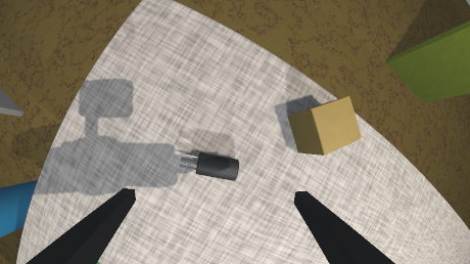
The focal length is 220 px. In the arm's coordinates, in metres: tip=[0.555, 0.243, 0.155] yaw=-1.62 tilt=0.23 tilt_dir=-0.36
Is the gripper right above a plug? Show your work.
Plug: pixel (214, 166)
Going straight down, the gripper lands at: (208, 174)
Offset right in the picture ~ 0.006 m
Offset up in the picture ~ 0.009 m
Picture right, in the arm's axes = (cos(yaw), sin(yaw)) = (cos(-1.62), sin(-1.62)) = (-0.049, -0.999)
Picture up, in the arm's axes = (-sin(yaw), cos(yaw)) = (0.999, -0.049)
Move = offset right * picture right + offset up * picture up = 0.006 * (-0.049, -0.999) + 0.009 * (0.999, -0.049) = (0.009, -0.006) m
Goal = tip + move = (0.555, 0.243) + (0.009, -0.006) = (0.564, 0.237) m
Distance to move = sqrt(0.009**2 + (-0.006)**2) = 0.011 m
Lined up (within 0.02 m)? 0.011 < 0.02, so yes
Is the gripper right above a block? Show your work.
Block: pixel (325, 127)
Going straight down, the gripper lands at: (208, 174)
Offset right in the picture ~ 0.113 m
Offset up in the picture ~ 0.049 m
Picture right, in the arm's axes = (cos(yaw), sin(yaw)) = (cos(-1.62), sin(-1.62)) = (-0.049, -0.999)
Picture up, in the arm's axes = (-sin(yaw), cos(yaw)) = (0.999, -0.049)
Move = offset right * picture right + offset up * picture up = 0.113 * (-0.049, -0.999) + 0.049 * (0.999, -0.049) = (0.043, -0.115) m
Goal = tip + move = (0.555, 0.243) + (0.043, -0.115) = (0.598, 0.128) m
Distance to move = sqrt(0.043**2 + (-0.115)**2) = 0.123 m
Lined up (within 0.02 m)? 0.123 >= 0.02, so no
